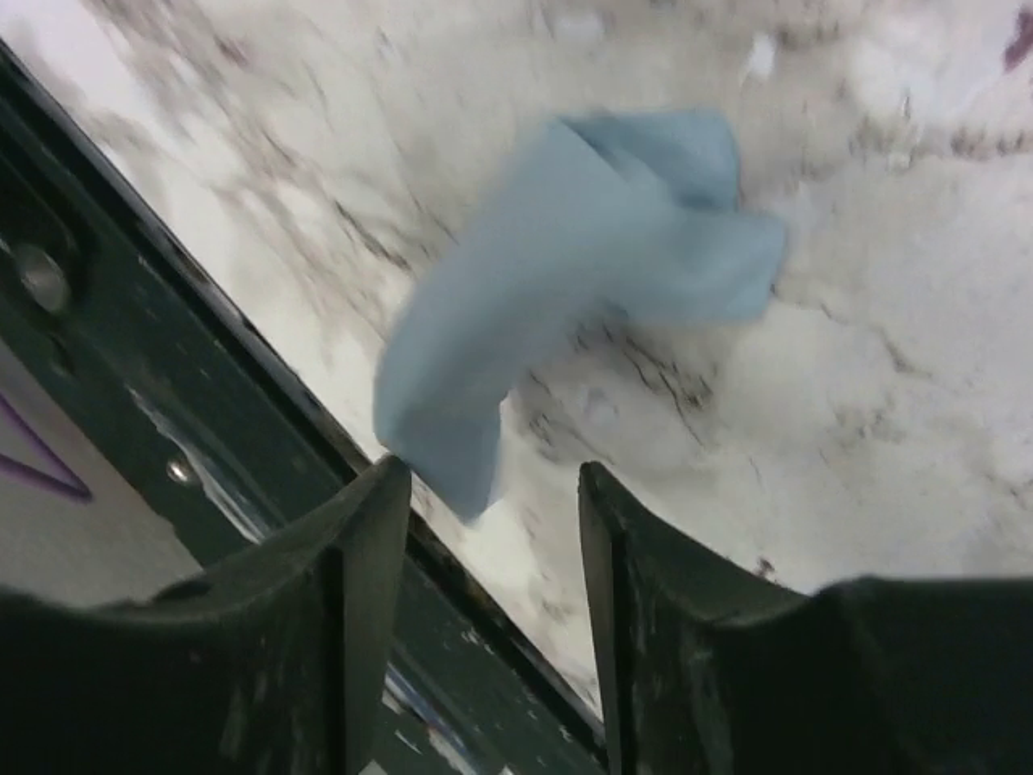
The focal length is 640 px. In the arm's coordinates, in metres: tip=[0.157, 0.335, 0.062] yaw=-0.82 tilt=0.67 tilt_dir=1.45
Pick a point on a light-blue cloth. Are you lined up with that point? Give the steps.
Light-blue cloth: at (610, 222)
Going straight down, the gripper lands at: (571, 407)
Offset right in the image ≈ 0.016 m
Offset up in the image ≈ 0.056 m
Image right, in the arm's axes = (cos(yaw), sin(yaw)) = (cos(-0.82), sin(-0.82)) = (0.682, -0.731)
Image up, in the arm's axes = (-sin(yaw), cos(yaw)) = (0.731, 0.682)
Move = offset right · image right + offset up · image up = 0.016 · (0.682, -0.731) + 0.056 · (0.731, 0.682) = (0.052, 0.026) m
Goal = tip + move = (0.157, 0.335) + (0.052, 0.026) = (0.209, 0.361) m
Distance to move = √(0.052² + 0.026²) = 0.058 m
Lined up (within 0.02 m)? 0.058 ≥ 0.02, so no
